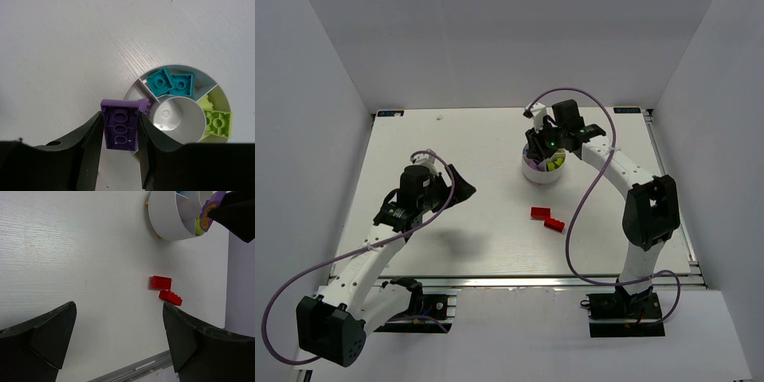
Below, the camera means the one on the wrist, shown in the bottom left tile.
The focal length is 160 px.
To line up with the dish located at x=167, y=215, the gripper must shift right.
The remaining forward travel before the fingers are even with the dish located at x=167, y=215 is 24 centimetres.
